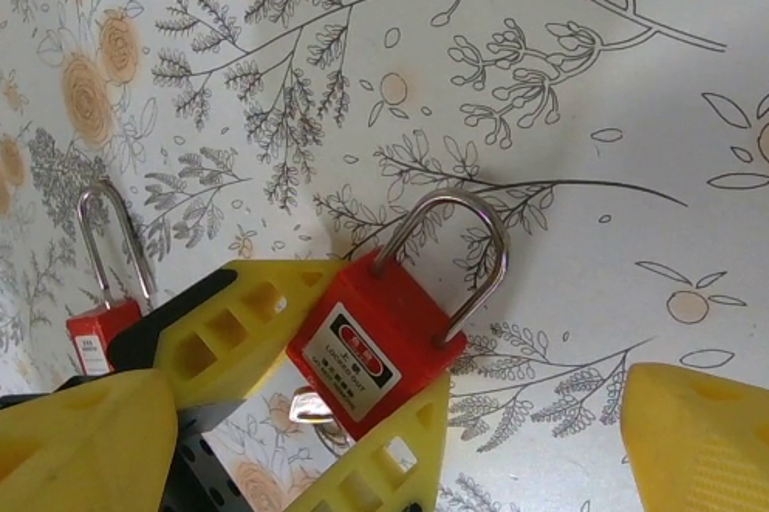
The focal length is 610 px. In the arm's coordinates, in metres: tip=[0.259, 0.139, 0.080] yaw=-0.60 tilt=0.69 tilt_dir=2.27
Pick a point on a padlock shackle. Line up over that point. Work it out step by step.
Padlock shackle: pixel (440, 197)
Where the gripper would land: (574, 252)
Offset right in the picture ≈ -0.038 m
Offset up in the picture ≈ 0.008 m
Picture right, in the arm's axes = (cos(yaw), sin(yaw)) = (cos(-0.60), sin(-0.60)) = (0.825, -0.565)
Picture up, in the arm's axes = (-sin(yaw), cos(yaw)) = (0.565, 0.825)
Move = offset right · picture right + offset up · picture up = -0.038 · (0.825, -0.565) + 0.008 · (0.565, 0.825) = (-0.027, 0.028) m
New position = tip + move = (0.259, 0.139) + (-0.027, 0.028) = (0.232, 0.167) m
Distance to move = √((-0.027)² + 0.028²) = 0.039 m
Lined up to begin with (within 0.02 m)? 0.039 ≥ 0.02, so no
